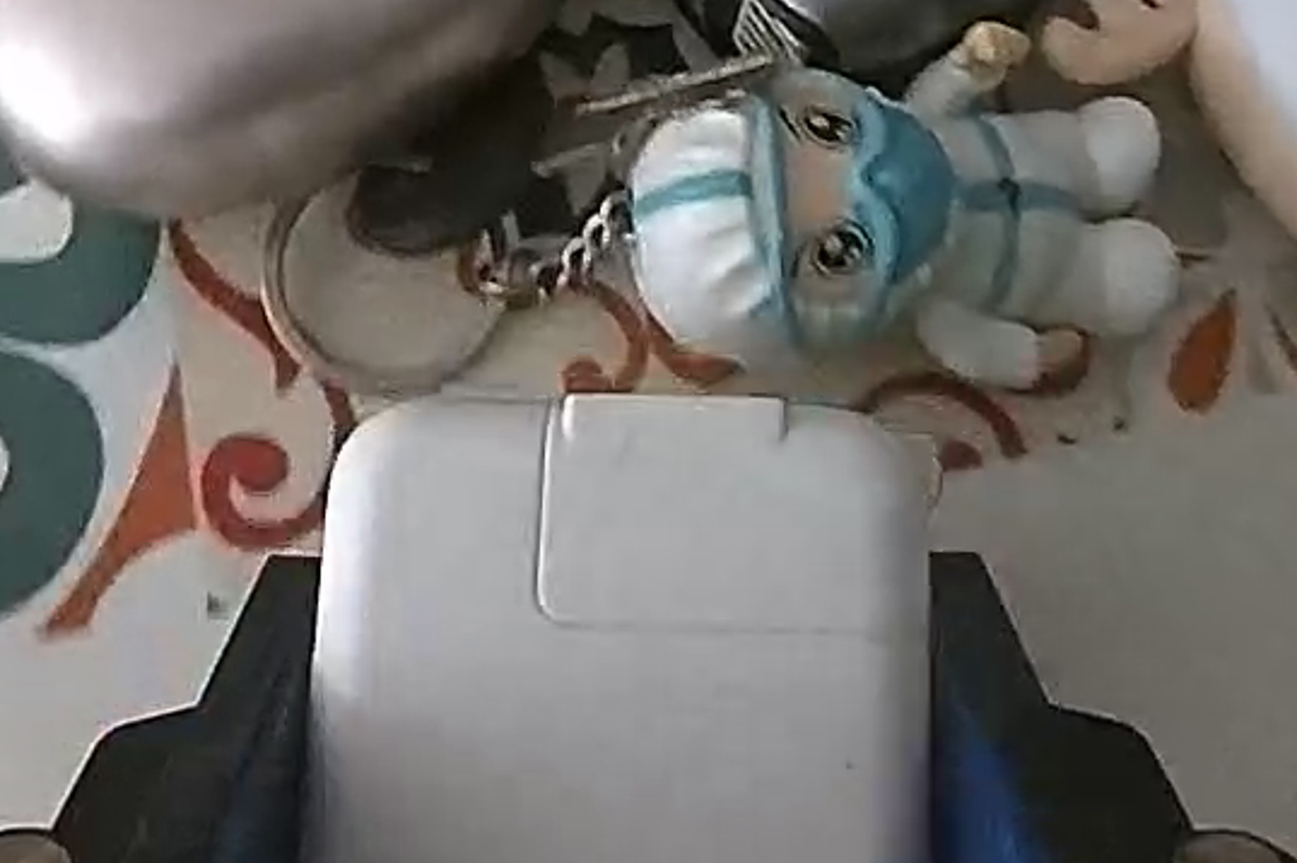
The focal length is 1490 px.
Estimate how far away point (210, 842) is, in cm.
8.1
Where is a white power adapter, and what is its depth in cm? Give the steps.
Position in the image: (613, 642)
Endpoints: (314, 696), (927, 706)
Size in the image = √((927 - 314)² + (706 - 696)²) = 613 px
Real size ≈ 4.3 cm
Depth = focal length × real size / size in the image = 1490 × 4.3 / 613 = 10.5 cm
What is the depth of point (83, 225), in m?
0.145
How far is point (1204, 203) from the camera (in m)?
0.154
